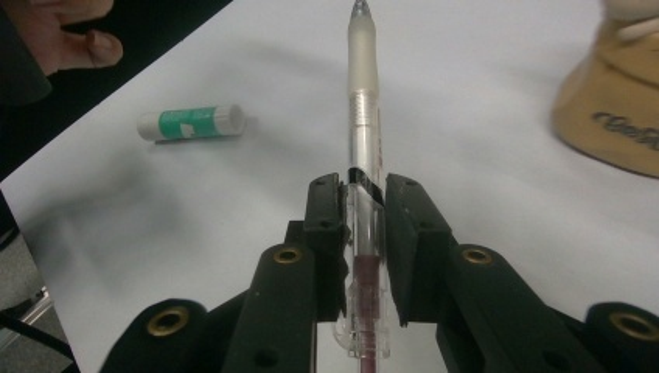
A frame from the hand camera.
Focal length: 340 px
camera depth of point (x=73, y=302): 9.3 inches
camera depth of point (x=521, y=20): 10.6 inches
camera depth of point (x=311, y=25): 13.9 inches
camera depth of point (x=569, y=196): 7.2 inches
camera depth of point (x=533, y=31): 10.2 inches
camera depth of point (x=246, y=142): 11.0 inches
